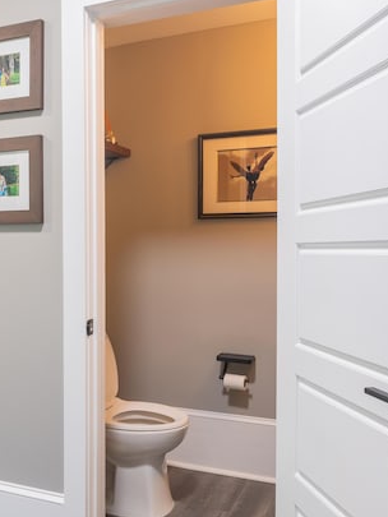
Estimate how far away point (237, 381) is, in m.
2.477
